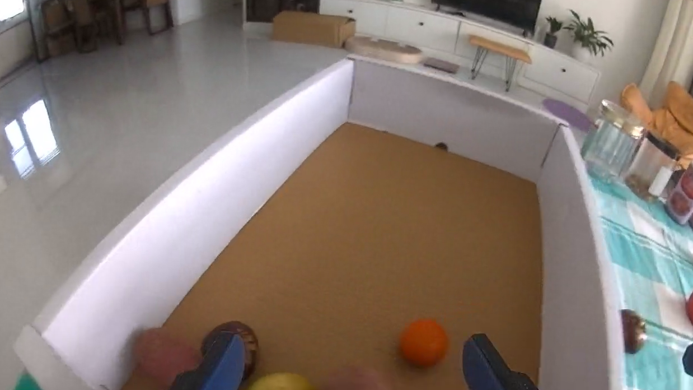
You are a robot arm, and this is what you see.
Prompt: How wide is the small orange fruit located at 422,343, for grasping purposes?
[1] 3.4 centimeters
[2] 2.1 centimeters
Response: [1] 3.4 centimeters

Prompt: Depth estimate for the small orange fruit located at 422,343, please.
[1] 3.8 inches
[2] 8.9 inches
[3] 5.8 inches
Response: [2] 8.9 inches

